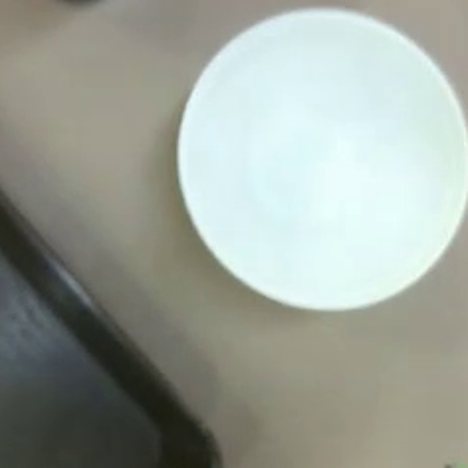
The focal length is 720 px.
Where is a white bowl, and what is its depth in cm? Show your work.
Pixel: (326, 163)
Edges: (325, 10), (325, 308)
Apparent size = 308 - 10 = 298 px
Actual size: about 11.1 cm
Distance from the camera = focal length * actual size / apparent size = 720 * 11.1 / 298 = 26.8 cm
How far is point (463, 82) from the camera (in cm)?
32.0
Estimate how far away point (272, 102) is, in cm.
25.8
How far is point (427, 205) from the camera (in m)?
0.264
